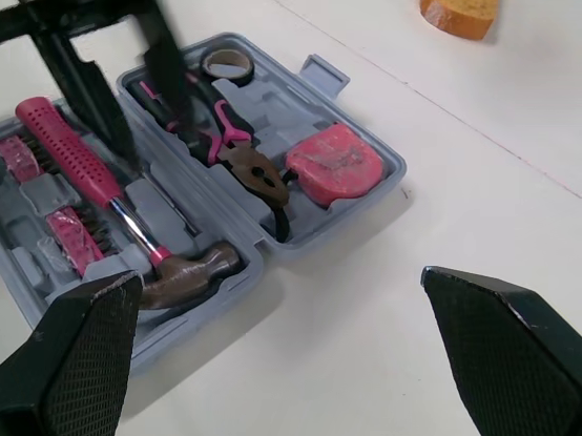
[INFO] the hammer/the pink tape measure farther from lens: The pink tape measure.
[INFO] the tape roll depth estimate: 34 centimeters.
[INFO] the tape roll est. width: 4 centimeters.
